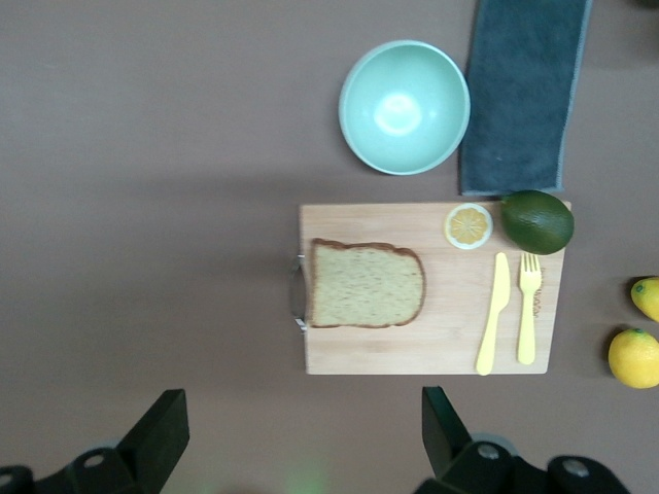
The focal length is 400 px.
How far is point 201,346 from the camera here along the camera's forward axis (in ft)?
1.828

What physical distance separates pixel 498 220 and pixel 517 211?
0.174 feet

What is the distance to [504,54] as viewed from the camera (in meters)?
0.440

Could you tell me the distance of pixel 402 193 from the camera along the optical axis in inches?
19.41

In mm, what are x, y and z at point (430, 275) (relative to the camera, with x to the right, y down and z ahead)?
(127, 34, 510)

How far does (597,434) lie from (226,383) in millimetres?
546

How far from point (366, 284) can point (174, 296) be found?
0.849ft

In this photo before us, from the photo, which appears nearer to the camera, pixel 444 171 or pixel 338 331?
pixel 444 171

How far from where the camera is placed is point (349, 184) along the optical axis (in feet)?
1.612

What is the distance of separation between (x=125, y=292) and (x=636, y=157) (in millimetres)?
670

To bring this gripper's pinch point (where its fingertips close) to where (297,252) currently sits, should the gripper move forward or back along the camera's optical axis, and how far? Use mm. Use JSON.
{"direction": "forward", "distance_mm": 351}

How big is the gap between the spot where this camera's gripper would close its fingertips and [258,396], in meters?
0.450

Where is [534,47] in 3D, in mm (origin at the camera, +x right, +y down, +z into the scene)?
(226, -223, 438)

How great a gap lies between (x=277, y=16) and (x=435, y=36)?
0.177m

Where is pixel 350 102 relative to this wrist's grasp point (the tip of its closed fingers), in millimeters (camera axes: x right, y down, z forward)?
(31, -219, 268)

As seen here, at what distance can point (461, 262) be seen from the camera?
50.4 cm

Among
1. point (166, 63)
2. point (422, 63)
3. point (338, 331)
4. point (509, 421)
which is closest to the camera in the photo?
point (422, 63)

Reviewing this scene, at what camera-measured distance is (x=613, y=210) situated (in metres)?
0.488

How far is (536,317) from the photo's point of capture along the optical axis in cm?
52.2

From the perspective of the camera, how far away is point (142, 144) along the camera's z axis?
1.589 ft

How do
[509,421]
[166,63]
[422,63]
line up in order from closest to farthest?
[422,63], [166,63], [509,421]

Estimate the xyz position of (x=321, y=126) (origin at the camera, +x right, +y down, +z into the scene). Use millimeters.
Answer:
(-12, -146, 473)

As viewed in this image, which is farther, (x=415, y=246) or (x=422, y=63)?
(x=415, y=246)

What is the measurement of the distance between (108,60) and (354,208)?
336 mm

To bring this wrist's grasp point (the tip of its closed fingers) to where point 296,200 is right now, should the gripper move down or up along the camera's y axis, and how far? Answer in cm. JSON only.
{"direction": "up", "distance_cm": 12.0}

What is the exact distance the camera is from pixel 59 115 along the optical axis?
47.8cm
